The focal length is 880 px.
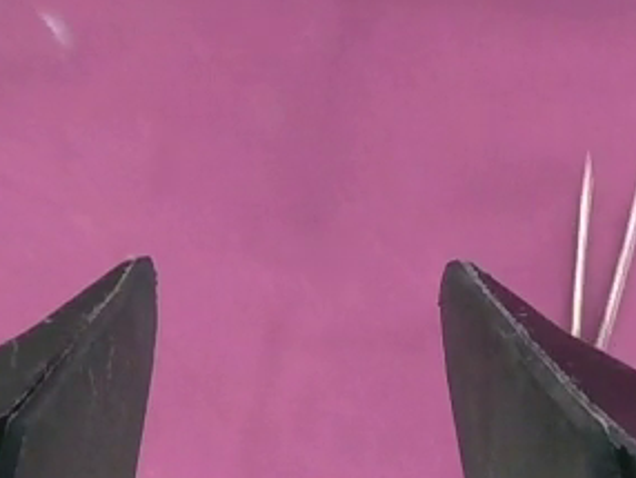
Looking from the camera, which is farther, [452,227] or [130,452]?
[452,227]

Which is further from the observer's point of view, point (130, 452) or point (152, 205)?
point (152, 205)

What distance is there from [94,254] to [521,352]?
23.7cm

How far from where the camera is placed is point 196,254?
1.003 feet

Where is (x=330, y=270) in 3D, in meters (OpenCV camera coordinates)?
(0.004, 0.010, 0.298)

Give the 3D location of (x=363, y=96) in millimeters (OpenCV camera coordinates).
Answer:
(14, -44, 266)

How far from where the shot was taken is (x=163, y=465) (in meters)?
0.358

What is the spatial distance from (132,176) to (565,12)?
0.490ft

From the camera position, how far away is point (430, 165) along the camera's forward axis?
27.3cm

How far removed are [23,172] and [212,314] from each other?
0.274 feet

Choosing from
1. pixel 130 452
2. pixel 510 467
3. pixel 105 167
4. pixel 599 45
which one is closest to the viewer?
pixel 510 467

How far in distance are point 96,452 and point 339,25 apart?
0.177m

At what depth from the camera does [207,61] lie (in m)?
0.270

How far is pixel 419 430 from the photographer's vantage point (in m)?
0.324

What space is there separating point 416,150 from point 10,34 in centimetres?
13.7

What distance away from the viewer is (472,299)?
0.407 ft

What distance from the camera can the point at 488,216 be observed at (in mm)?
278

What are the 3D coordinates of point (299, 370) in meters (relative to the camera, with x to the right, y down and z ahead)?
(-0.007, 0.047, 0.322)

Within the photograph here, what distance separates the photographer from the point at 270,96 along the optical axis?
10.69 inches

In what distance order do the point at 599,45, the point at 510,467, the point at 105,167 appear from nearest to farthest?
the point at 510,467, the point at 599,45, the point at 105,167

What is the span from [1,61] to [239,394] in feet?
0.483

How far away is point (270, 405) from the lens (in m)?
0.332

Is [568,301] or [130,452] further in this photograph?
[568,301]
